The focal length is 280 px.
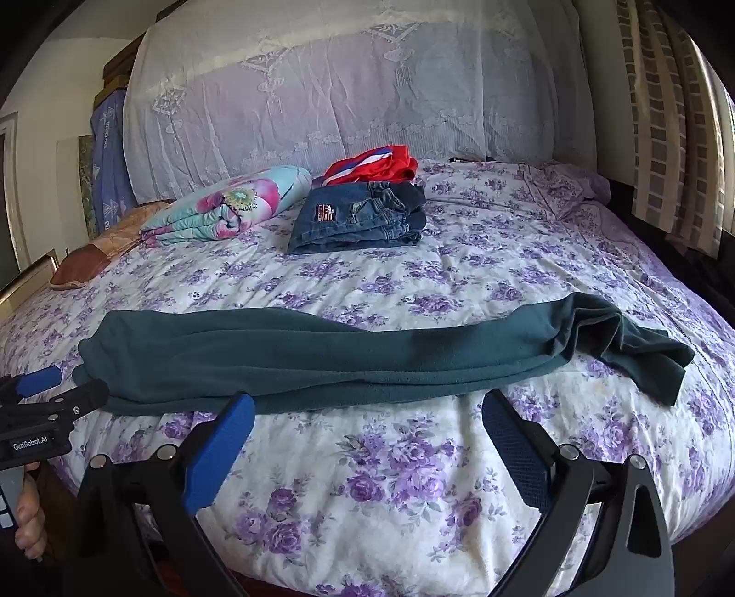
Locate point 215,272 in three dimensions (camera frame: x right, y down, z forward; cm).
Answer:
(-26.1, -7.1, 42.7)

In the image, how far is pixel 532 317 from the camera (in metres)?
0.21

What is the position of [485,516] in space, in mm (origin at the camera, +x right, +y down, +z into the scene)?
(64, 111, 116)

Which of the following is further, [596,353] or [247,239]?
[247,239]

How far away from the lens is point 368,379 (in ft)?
0.59

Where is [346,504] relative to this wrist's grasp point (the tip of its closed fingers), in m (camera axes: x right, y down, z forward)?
(-0.013, 0.067, 0.000)

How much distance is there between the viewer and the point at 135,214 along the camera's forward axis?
0.73m

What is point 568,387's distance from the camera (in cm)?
18.1

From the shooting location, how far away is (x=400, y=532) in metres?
0.12

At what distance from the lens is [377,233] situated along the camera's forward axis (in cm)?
45.7

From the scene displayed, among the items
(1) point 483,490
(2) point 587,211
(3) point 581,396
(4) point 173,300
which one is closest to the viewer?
(1) point 483,490

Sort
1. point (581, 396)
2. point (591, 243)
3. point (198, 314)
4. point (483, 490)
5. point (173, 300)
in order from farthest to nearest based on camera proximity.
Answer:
point (591, 243) → point (173, 300) → point (198, 314) → point (581, 396) → point (483, 490)

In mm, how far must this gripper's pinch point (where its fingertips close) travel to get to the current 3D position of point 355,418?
64

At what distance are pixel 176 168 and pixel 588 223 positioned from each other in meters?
1.46

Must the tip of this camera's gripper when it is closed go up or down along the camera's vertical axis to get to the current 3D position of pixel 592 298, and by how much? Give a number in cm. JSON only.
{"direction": "up", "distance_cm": 5.1}

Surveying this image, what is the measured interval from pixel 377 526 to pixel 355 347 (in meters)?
0.14

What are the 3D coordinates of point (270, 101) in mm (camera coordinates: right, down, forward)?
(-342, -734, 729)

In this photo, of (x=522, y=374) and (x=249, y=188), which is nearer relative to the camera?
(x=522, y=374)

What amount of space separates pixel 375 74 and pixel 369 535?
1.03 metres

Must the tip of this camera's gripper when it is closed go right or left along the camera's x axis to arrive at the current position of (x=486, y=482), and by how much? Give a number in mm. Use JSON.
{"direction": "right", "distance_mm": 67}

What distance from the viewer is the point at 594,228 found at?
0.56 m

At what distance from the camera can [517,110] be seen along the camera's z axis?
614 mm

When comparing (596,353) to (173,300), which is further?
(173,300)

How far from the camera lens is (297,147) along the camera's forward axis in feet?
2.72

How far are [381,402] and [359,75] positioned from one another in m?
0.96

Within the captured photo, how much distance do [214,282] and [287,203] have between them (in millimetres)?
446

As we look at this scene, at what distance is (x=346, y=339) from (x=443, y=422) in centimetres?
10.1
